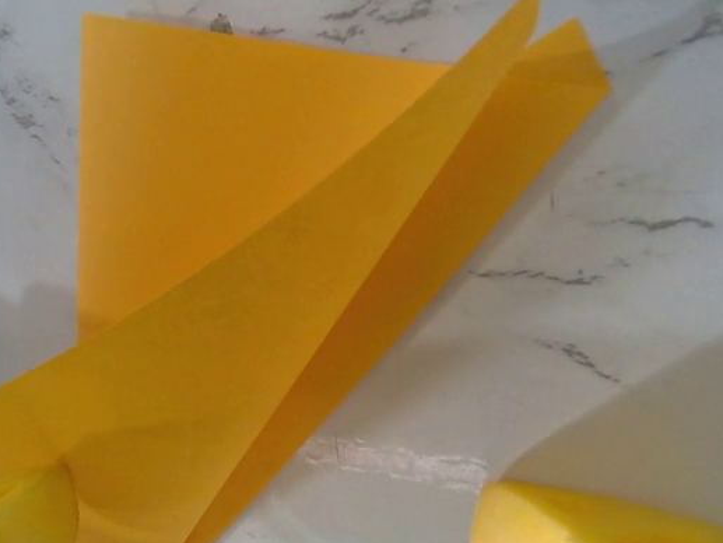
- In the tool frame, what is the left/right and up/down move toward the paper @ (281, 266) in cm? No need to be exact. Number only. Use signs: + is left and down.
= [0, -4]
